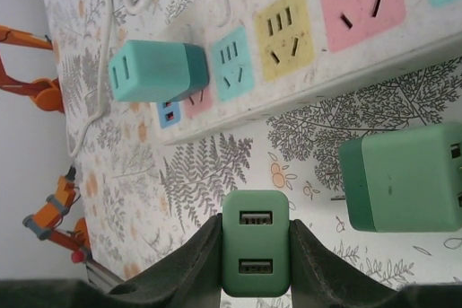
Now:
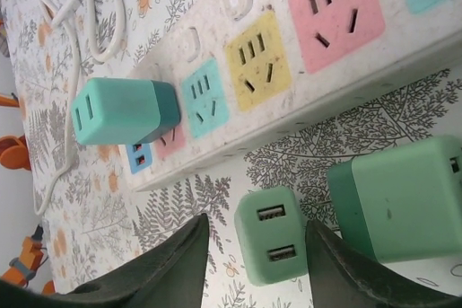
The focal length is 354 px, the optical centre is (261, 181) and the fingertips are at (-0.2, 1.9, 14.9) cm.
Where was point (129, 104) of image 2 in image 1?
[162, 67]
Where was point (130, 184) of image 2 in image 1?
[159, 138]
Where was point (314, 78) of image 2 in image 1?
[335, 57]
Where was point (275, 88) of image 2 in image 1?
[299, 62]
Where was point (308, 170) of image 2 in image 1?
[324, 139]
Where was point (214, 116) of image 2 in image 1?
[241, 82]
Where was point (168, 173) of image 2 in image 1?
[195, 131]
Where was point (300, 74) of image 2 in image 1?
[322, 51]
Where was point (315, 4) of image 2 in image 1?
out of view
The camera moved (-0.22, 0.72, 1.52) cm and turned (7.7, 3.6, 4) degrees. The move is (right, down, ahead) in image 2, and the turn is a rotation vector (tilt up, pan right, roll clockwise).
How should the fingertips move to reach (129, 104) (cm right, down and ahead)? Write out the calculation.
Same point in image 1: (162, 67)
Lens distortion: small
With the camera's turn undone = (162, 67) rotated by (-7.7, -3.6, -4) degrees = (135, 124)
Disparity in y = 124 - 104 = 20 px
Pixels from centre = 124 - 181 = -57 px
Depth = (focal length * move down - pixels from centre * move ahead) / disparity = (354 * 0.72 - (-57) * 1.52) / 20 = (254.88 - (-86.64)) / 20 = 341.52 / 20 = 17.1 cm
Right of the camera = (x - centre x) * depth / focal length = (129 - 261) * 17.1 / 354 = -6.4 cm
Down from the camera = (y - centre y) * depth / focal length = (104 - 181) * 17.1 / 354 = -3.7 cm
Offset = (right, down, depth) - fingertips = (-6.4, -3.7, 17.1) - (-0.2, 1.9, 14.9) = (-6.2, -5.6, 2.2) cm
Between the fingers? no
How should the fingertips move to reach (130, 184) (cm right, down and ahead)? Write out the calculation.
Same point in image 1: (159, 138)
Lens distortion: small
With the camera's turn undone = (159, 138) rotated by (-7.7, -3.6, -4) degrees = (134, 193)
Disparity in y = 193 - 184 = 9 px, too small to triangulate
Estimated depth: about 26.1 cm
Right of the camera = (x - centre x) * depth / focal length = (130 - 261) * 26.1 / 354 = -9.7 cm
Down from the camera = (y - centre y) * depth / focal length = (184 - 181) * 26.1 / 354 = 0.2 cm
Offset = (right, down, depth) - fingertips = (-9.7, 0.2, 26.1) - (-0.2, 1.9, 14.9) = (-9.5, -1.7, 11.2) cm
Between the fingers? no
